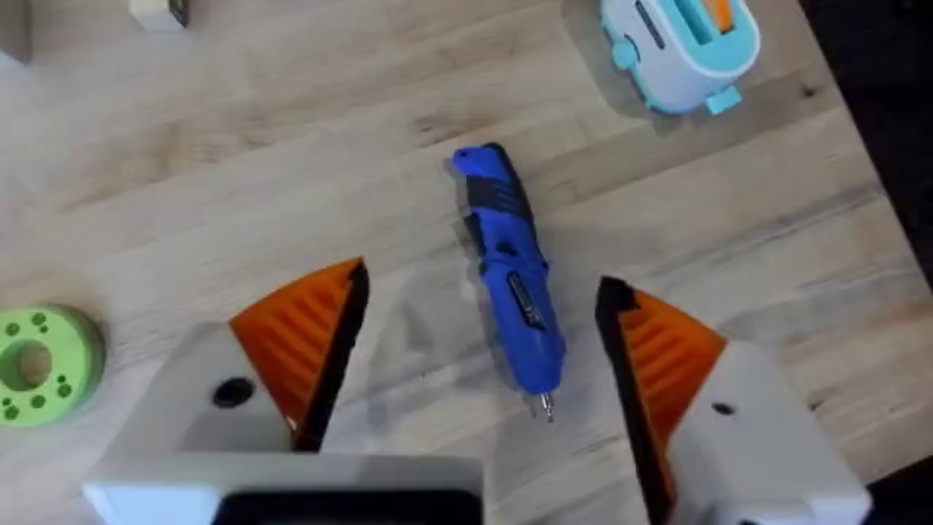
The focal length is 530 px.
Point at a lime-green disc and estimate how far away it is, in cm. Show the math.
Location: (50, 336)
Opposite edges: (51, 305), (51, 420)
Size in pixels = 420 - 305 = 115 px
Actual size: about 8.4 cm
Depth = focal length * actual size / size in pixels = 530 * 8.4 / 115 = 38.7 cm
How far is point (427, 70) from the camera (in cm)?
46.5
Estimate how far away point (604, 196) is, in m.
0.46
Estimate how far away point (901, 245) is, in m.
0.48
